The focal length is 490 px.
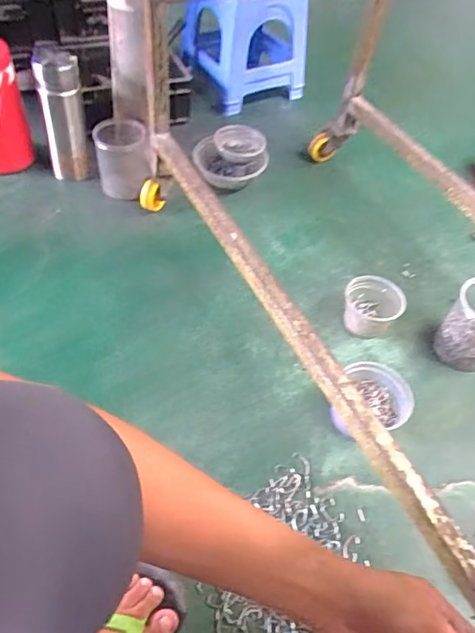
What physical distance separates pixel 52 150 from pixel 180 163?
330 mm

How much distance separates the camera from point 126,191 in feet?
3.619

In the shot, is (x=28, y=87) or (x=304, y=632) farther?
(x=28, y=87)

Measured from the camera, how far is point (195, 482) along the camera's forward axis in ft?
1.234

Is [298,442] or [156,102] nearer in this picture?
[298,442]

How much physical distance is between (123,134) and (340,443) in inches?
31.19

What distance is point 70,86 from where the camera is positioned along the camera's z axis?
3.150 feet

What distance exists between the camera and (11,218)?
104.1 cm

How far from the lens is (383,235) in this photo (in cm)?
109.6

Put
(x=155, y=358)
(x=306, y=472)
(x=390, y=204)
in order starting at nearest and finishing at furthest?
(x=306, y=472) < (x=155, y=358) < (x=390, y=204)

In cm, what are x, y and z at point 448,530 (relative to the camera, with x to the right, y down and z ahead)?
(22.9, 23.2, 53.7)

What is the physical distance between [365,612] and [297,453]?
39.7 centimetres

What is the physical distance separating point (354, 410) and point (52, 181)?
83.8cm

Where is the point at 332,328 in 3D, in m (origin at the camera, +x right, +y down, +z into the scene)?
(0.173, 0.022, 0.905)

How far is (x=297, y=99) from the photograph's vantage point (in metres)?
1.567

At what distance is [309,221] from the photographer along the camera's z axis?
3.653ft

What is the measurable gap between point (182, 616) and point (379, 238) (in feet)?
2.687

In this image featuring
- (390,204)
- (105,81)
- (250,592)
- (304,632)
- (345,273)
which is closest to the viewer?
(250,592)

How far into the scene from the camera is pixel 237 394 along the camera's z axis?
0.799m

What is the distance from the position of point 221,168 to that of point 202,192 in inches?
10.86

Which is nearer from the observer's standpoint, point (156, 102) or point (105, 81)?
point (156, 102)

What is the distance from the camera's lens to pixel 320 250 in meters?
1.013

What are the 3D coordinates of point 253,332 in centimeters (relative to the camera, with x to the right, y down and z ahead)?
(2.9, 2.9, 89.0)
